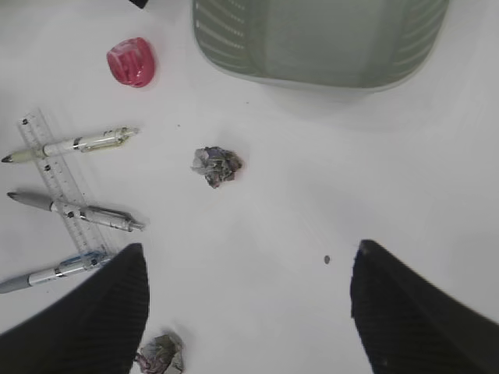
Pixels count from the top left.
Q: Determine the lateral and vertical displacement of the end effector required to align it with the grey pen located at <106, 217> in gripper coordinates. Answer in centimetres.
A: 12.8 cm to the left, then 11.5 cm down
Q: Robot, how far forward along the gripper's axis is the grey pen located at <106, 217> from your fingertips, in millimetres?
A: 214 mm
